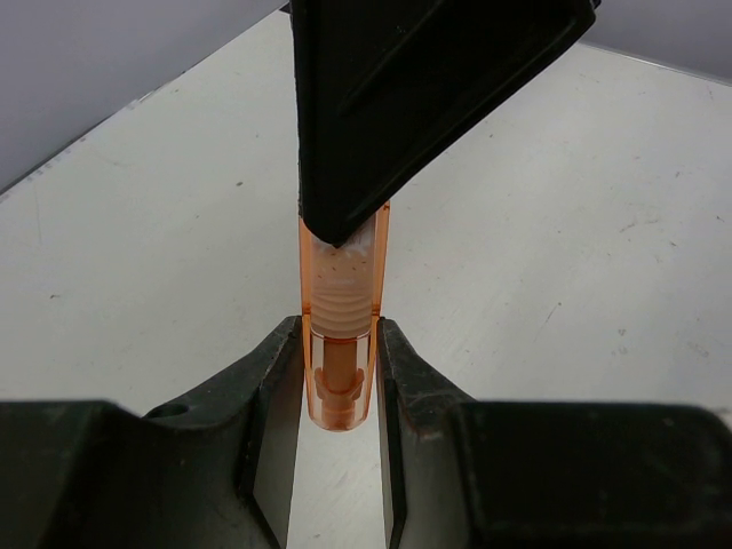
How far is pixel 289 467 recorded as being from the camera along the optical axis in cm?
11.8

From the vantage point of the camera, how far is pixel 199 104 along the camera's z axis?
1.809 feet

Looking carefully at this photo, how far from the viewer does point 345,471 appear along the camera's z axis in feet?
1.018

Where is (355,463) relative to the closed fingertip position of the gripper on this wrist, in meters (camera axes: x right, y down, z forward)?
(0.004, 0.112, 0.163)

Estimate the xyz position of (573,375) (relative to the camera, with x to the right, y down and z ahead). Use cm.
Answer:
(15.8, 7.1, 32.6)

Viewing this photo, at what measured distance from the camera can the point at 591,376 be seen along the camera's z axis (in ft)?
1.064

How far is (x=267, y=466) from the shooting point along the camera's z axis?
8.9 cm

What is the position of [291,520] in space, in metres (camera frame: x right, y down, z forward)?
(-0.044, 0.162, 0.298)

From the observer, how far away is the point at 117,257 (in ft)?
1.432

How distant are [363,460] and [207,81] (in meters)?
0.502

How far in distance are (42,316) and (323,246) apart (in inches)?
15.63

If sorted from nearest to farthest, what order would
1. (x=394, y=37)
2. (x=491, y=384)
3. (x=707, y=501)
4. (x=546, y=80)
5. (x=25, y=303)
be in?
1. (x=707, y=501)
2. (x=394, y=37)
3. (x=491, y=384)
4. (x=25, y=303)
5. (x=546, y=80)

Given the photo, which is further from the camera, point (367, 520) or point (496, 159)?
point (496, 159)

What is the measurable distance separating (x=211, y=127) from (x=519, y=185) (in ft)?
1.157

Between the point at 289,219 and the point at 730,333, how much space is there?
0.372 m

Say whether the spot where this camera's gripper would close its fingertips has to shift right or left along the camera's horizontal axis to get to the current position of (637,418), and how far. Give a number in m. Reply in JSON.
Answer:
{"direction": "right", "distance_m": 0.026}

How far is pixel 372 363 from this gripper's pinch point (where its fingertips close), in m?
0.015

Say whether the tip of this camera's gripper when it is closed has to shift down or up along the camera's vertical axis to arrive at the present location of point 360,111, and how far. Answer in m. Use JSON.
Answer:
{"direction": "up", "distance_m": 0.056}

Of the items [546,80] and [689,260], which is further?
[546,80]

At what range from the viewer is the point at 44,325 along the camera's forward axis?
0.405m

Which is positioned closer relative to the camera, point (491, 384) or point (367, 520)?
point (367, 520)

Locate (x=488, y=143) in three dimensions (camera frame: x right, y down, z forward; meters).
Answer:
(0.135, -0.139, 0.459)

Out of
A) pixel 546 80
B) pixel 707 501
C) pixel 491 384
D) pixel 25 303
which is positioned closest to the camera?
pixel 707 501

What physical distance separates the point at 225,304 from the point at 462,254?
0.212 metres

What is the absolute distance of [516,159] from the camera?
443 millimetres

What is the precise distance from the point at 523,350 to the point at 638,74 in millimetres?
365

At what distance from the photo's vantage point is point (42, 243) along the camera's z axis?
1.505ft
